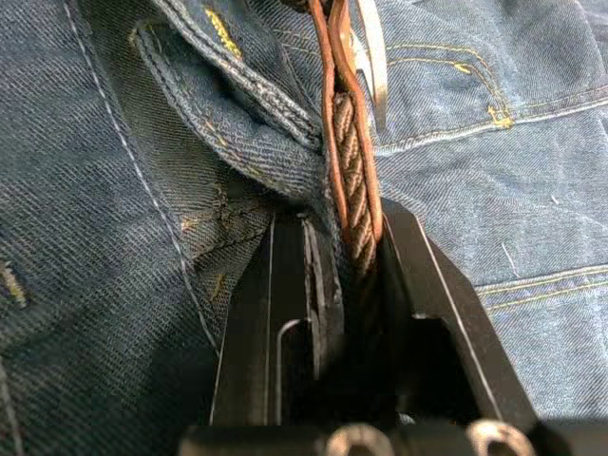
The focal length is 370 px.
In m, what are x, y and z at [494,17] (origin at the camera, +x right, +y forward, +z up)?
(0.081, 0.160, 0.089)

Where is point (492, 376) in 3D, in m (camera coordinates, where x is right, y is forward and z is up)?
(0.028, 0.055, -0.023)

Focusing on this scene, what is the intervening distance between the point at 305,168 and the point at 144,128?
0.046 meters

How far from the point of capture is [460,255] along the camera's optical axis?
11.1 centimetres

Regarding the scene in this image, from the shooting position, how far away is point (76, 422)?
0.230 feet

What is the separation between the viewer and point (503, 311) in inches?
4.28

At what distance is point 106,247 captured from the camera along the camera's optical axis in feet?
0.266

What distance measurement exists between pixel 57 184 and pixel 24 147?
0.012 m

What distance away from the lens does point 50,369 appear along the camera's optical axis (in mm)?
71

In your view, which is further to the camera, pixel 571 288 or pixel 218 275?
pixel 571 288

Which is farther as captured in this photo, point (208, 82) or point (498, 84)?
point (498, 84)

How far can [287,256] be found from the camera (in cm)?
6.7

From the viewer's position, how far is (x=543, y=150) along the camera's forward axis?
14.4 centimetres

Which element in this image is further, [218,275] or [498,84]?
[498,84]

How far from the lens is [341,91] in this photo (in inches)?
3.03

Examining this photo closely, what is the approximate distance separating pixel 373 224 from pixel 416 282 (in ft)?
0.045

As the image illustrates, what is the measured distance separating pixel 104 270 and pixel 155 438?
1.42 inches

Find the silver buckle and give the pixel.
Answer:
[370,57]
